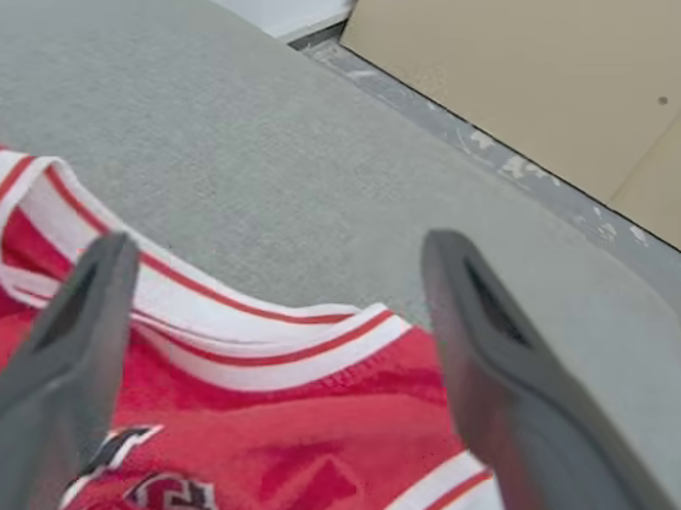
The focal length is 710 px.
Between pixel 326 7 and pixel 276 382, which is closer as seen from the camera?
pixel 276 382

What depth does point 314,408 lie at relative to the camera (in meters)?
0.221

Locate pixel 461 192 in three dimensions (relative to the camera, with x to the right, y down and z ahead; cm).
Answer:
(7.2, -3.8, 44.1)

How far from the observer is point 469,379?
86mm

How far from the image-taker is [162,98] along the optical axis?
1.229 ft

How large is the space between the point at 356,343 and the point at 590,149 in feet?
3.684

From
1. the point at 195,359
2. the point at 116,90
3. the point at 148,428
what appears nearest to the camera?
the point at 148,428

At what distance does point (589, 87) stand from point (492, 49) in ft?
0.561

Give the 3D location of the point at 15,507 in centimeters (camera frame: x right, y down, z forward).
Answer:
(-3.0, 2.3, 6.6)

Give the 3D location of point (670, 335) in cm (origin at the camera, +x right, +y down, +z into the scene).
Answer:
(18.2, 4.4, 43.1)

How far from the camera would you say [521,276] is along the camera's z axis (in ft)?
1.308

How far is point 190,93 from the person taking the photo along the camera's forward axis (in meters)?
0.391

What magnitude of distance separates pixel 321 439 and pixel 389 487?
4.0 centimetres

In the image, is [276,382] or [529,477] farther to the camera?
[276,382]

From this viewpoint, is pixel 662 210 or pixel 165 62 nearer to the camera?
pixel 165 62

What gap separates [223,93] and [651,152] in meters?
1.015

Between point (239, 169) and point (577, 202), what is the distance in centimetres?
104.7

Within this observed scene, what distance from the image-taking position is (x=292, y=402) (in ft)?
0.776

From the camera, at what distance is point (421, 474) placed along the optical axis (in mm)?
253

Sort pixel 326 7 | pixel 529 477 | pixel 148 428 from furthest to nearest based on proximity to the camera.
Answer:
pixel 326 7, pixel 148 428, pixel 529 477

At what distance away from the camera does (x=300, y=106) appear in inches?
17.01

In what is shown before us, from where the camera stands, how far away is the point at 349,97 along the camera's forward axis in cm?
47.5

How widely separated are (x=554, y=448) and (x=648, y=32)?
1.216 m
